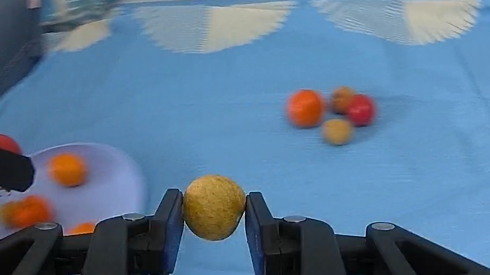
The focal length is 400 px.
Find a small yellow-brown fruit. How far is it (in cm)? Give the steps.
Position in the image: (213, 206)
Opposite edges: (202, 238), (223, 176)
Size in pixels = sqrt((223 - 202)**2 + (238 - 176)**2) = 65 px
Actual size ~ 2.2 cm
Depth = focal length * actual size / size in pixels = 400 * 2.2 / 65 = 13.5 cm
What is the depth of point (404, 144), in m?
0.339
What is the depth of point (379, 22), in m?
0.496
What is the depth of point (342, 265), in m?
0.074
